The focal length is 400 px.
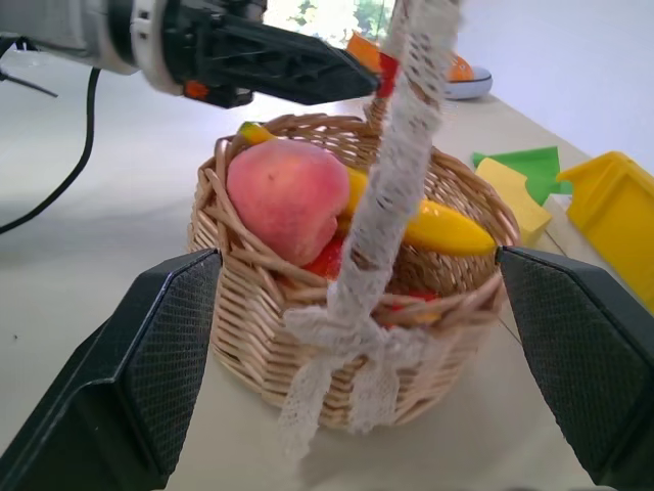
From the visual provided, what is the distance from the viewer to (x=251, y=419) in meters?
0.21

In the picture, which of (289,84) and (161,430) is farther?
(289,84)

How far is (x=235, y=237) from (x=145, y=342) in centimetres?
12.4

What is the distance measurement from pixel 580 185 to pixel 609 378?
40.4 centimetres

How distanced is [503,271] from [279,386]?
134 millimetres

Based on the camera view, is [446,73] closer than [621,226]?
Yes

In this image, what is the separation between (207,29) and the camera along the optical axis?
0.602ft

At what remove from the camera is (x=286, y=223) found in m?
0.18

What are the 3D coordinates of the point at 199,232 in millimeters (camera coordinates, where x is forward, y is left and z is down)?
(196, 59, -6)

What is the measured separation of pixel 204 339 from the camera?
8.9cm

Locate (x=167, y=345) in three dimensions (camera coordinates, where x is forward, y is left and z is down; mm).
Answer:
(68, 26, 17)

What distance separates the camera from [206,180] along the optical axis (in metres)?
0.20

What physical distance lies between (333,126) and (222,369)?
0.18 m

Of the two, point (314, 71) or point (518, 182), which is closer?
point (314, 71)

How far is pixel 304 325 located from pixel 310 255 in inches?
1.99

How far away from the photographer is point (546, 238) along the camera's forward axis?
0.41 meters

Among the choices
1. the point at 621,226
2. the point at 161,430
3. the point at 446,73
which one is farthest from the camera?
the point at 621,226

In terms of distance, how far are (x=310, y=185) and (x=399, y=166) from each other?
76mm

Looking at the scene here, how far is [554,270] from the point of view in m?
0.08

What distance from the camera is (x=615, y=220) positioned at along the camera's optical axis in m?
0.36

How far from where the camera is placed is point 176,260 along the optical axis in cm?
8.3

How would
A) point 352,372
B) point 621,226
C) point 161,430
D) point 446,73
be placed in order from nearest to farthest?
point 161,430, point 446,73, point 352,372, point 621,226

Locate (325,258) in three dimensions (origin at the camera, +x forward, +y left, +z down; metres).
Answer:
(0.203, -0.002, 0.007)
